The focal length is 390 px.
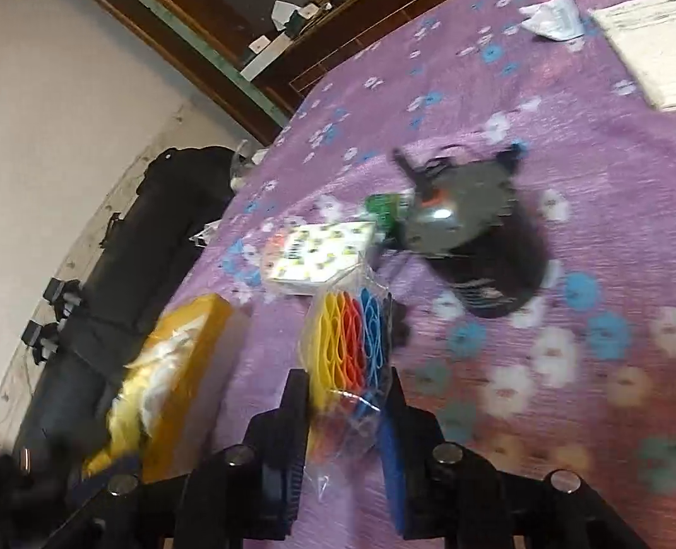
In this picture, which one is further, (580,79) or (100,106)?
(100,106)

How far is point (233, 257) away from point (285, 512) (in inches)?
15.01

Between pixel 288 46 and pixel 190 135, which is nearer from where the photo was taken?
pixel 288 46

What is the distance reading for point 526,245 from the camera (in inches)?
6.17

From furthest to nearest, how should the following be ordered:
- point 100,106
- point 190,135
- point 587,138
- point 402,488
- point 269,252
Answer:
1. point 190,135
2. point 100,106
3. point 269,252
4. point 587,138
5. point 402,488

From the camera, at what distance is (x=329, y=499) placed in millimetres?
177

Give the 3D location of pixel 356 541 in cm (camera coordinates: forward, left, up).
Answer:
(14.9, -0.8, -12.4)

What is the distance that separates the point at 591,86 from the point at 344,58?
3.934 feet

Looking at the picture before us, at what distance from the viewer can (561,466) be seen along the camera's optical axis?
0.116 meters

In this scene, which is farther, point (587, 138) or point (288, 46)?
point (288, 46)

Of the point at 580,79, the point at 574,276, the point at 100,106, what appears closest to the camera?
the point at 574,276

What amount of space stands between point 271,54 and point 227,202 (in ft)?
2.014

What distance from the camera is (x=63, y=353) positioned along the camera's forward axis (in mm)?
1056

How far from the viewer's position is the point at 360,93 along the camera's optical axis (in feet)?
1.798

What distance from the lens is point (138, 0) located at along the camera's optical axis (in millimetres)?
1300

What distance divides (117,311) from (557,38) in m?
1.369

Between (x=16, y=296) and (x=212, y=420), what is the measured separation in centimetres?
137.0

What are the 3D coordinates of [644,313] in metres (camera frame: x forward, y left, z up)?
(0.123, -0.126, -0.016)

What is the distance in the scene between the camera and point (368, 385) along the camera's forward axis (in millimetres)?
112

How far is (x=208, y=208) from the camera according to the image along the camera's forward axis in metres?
1.452

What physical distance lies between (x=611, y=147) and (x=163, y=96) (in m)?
1.985

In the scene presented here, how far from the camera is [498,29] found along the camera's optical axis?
14.41 inches

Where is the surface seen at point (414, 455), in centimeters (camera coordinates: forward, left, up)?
(8.0, -1.7, -4.1)
